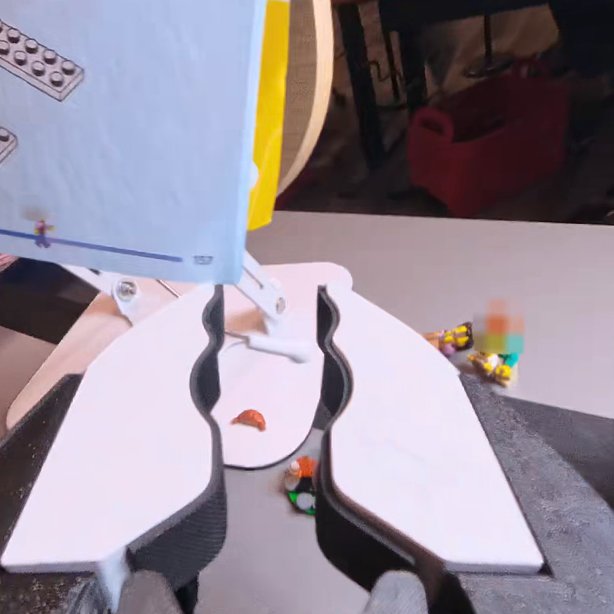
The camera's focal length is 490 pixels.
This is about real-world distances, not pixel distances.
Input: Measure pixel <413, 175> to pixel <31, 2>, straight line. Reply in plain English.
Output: Measured in 3D, the distance from pixel <413, 175> to pixel <31, 2> is 68.1 inches.
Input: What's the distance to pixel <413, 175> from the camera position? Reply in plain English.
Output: Pixel <413, 175> sits 69.3 inches from the camera.
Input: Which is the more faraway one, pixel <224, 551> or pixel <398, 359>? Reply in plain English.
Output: Measured from the camera, the farther of pixel <224, 551> and pixel <398, 359> is pixel <224, 551>.
